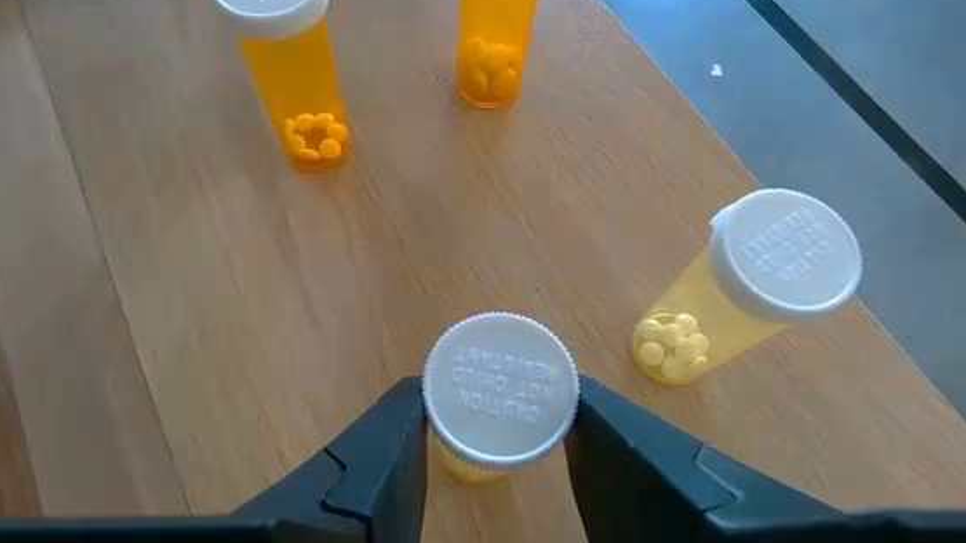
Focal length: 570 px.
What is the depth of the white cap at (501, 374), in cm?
9.7
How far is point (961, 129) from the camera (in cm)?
143.4
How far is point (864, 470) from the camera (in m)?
0.15
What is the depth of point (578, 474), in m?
0.10
